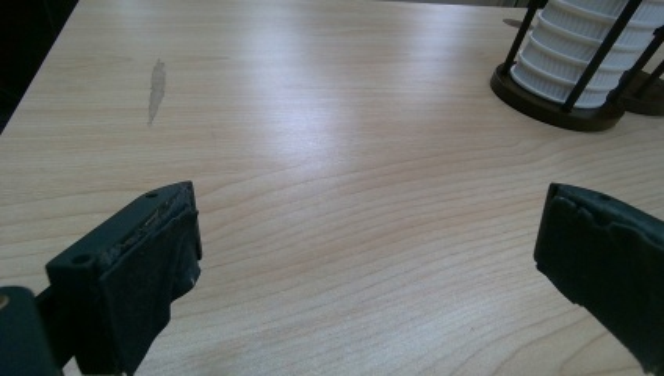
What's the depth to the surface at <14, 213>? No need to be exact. Estimated at 14 centimeters.
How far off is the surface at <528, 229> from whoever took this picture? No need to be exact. 18 centimeters or so.
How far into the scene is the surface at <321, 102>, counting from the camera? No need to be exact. Roughly 25 centimeters from the viewpoint.
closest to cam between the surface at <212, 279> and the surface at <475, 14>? The surface at <212, 279> is closest.
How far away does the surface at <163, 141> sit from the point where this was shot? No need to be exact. It's roughly 19 centimeters from the lens.
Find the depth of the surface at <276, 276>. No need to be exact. The camera is 14 centimeters from the surface at <276, 276>.
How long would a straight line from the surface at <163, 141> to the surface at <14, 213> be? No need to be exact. It's about 7 centimeters.
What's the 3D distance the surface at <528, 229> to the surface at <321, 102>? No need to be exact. Straight line: 16 centimeters.
